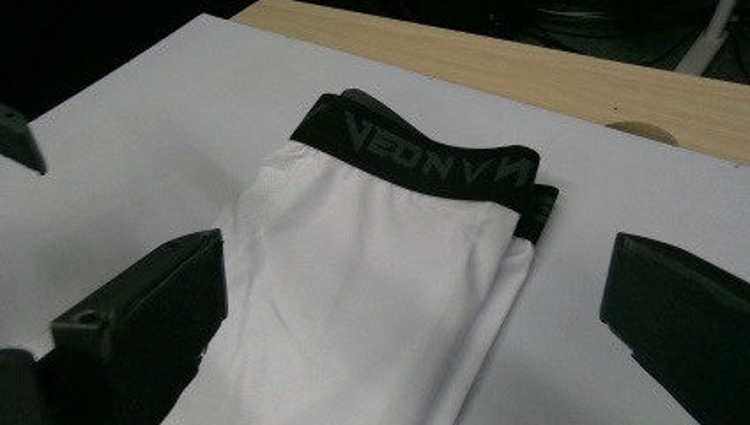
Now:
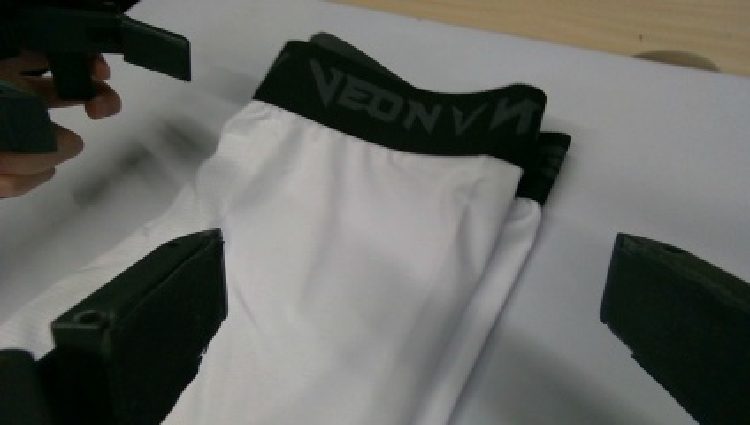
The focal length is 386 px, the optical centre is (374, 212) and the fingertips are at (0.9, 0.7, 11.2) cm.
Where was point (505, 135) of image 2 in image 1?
[506, 186]
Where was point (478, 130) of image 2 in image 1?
[484, 180]
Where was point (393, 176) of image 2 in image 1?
[412, 213]
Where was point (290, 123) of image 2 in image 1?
[325, 162]
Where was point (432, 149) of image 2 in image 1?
[446, 193]
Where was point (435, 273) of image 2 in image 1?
[448, 294]
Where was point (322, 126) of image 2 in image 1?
[353, 167]
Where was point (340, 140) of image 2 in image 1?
[368, 180]
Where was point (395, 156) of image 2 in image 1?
[414, 197]
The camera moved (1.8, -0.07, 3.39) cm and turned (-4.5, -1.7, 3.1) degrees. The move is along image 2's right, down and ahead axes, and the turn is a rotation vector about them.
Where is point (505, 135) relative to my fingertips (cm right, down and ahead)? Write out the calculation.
In image 1: (506, 186)
Lens distortion: small
Corrected for the turn = (506, 186) rotated by (4.5, 1.7, -3.1) degrees = (518, 147)
Parallax in x = 518 - 505 = 13 px
Pixels from centre = 518 - 374 = 144 px
Depth = (focal length * move right - pixels from centre * move ahead) / parallax = (386 * 1.8 - 144 * 3.39) / 13 = (694.8 - 488.16) / 13 = 206.64 / 13 = 15.9 cm
Right of the camera = (x - centre x) * depth / focal length = (505 - 374) * 15.9 / 386 = 5.4 cm
Down from the camera = (y - centre y) * depth / focal length = (135 - 212) * 15.9 / 386 = -3.2 cm
From the fingertips = (right, down, depth) - fingertips = (5.4, -3.2, 15.9) - (0.9, 0.7, 11.2) = (4.5, -3.9, 4.7) cm
Would closing now pinch that exact spot? no
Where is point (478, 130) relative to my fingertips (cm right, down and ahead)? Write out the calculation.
In image 1: (484, 180)
Lens distortion: small
Corrected for the turn = (484, 180) rotated by (4.5, 1.7, -3.1) degrees = (495, 142)
Parallax in x = 495 - 478 = 17 px
Pixels from centre = 495 - 374 = 121 px
Depth = (focal length * move right - pixels from centre * move ahead) / parallax = (386 * 1.8 - 121 * 3.39) / 17 = (694.8 - 410.19) / 17 = 284.61 / 17 = 16.7 cm
Right of the camera = (x - centre x) * depth / focal length = (478 - 374) * 16.7 / 386 = 4.5 cm
Down from the camera = (y - centre y) * depth / focal length = (130 - 212) * 16.7 / 386 = -3.5 cm
From the fingertips = (right, down, depth) - fingertips = (4.5, -3.5, 16.7) - (0.9, 0.7, 11.2) = (3.6, -4.2, 5.5) cm
Would closing now pinch that exact spot? no
